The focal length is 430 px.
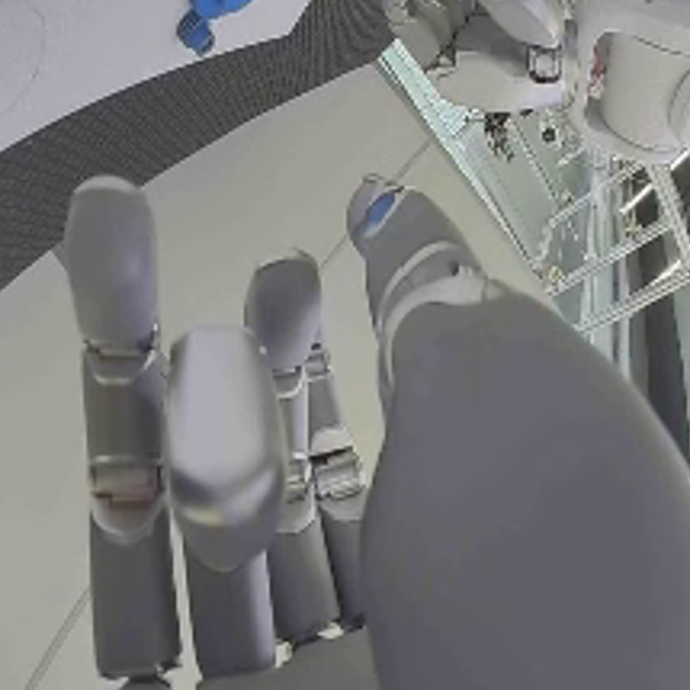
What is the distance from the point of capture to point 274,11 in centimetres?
34.2

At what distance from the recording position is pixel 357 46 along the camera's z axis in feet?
2.080

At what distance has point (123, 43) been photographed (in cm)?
22.5

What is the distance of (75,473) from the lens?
105.0 cm

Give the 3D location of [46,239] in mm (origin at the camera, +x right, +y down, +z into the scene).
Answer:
(-248, -70, 315)

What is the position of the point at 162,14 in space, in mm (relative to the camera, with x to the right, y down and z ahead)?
(-118, -162, 232)

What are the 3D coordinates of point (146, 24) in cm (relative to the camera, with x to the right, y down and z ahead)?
(-12.6, -15.5, 22.8)

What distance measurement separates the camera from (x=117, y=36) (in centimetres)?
21.5

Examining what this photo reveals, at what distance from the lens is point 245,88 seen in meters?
0.447

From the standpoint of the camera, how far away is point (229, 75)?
1.278 ft

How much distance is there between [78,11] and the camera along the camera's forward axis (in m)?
0.173

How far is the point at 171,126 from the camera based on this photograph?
1.231 ft
